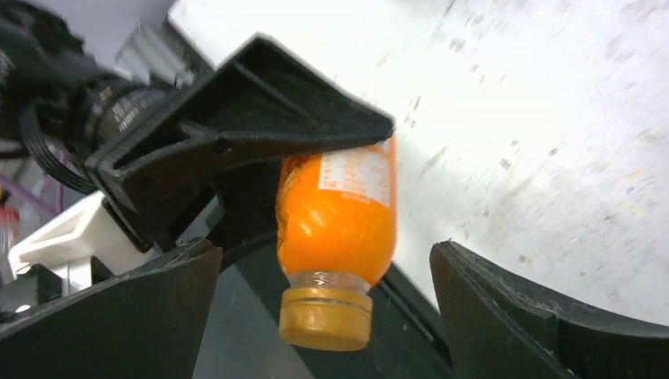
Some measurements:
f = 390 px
> Distance of the spot at pixel (117, 167) from the lens?
Estimated at 5.6 in.
> Of the spot at pixel (605, 212) and the spot at pixel (268, 145), is the latter farther from the camera? Return a boolean.
False
> Length of the straight line joining the spot at pixel (117, 167) and the spot at pixel (75, 47)?
About 6.3 in.
> Which of the spot at pixel (145, 73) and the spot at pixel (75, 47) is at the greater distance from the camera?
The spot at pixel (145, 73), I'd say.
> The spot at pixel (234, 181): more than 4.2 in from the lens or not? Return a boolean.
True
> What's the distance between the spot at pixel (170, 181) and the spot at pixel (268, 145)?
Estimated: 1.7 in.
> I'd like to know the distance between the spot at pixel (234, 181) and the spot at pixel (605, 212).
13.1 in or so.
> Camera-to-spot at pixel (170, 181) range?
Around 6.0 in.
